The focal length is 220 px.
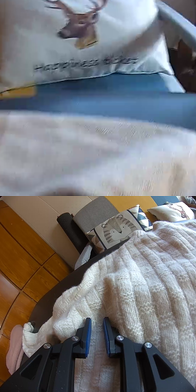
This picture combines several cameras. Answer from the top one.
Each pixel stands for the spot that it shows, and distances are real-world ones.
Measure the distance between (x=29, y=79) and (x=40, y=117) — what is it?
36.7 cm

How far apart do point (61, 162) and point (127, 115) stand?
9.8cm

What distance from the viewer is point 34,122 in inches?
8.29

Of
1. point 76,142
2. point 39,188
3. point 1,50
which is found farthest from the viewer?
point 1,50

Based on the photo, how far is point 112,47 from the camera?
59.0 cm

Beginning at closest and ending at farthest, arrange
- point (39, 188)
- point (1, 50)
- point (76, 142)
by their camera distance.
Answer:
point (39, 188), point (76, 142), point (1, 50)

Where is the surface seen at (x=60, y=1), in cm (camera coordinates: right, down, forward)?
(-10.1, -26.6, 55.5)

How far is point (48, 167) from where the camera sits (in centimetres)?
17.7

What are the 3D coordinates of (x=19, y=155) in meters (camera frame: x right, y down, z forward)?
(-0.070, 0.048, 0.183)

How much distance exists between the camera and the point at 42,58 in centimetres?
54.8

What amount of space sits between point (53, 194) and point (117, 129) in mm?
93

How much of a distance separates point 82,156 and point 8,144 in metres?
0.07

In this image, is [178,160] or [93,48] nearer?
[178,160]

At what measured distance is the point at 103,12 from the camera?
0.58 meters

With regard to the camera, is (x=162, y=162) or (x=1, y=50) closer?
(x=162, y=162)

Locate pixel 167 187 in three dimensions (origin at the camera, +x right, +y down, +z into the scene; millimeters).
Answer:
(57, 71, 162)

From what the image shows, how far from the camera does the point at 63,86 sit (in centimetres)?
57.9

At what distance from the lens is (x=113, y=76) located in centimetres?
62.9

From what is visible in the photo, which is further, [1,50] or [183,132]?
[1,50]

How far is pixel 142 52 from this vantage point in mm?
622

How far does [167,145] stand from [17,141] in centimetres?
13.9

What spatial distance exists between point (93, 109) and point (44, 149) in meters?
0.08

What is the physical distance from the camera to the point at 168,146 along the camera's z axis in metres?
0.19
